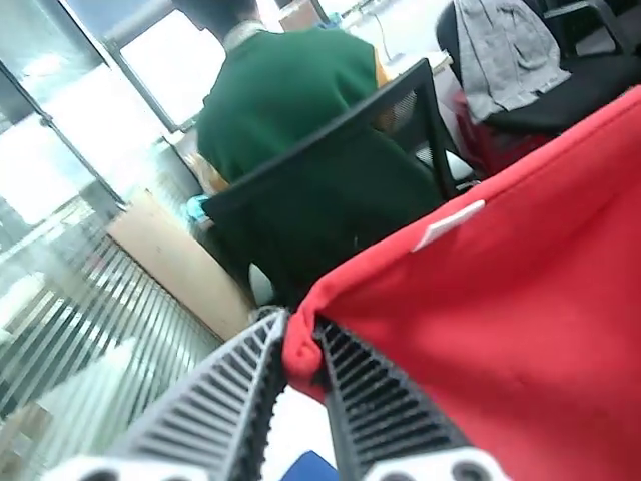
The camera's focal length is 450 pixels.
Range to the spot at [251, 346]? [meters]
0.117 m
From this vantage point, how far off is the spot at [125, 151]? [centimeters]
146.7 cm
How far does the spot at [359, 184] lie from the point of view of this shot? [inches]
33.8 in
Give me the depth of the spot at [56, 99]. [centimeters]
125.8 cm
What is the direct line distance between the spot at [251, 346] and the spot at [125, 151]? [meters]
1.517 m
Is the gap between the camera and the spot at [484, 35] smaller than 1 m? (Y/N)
N
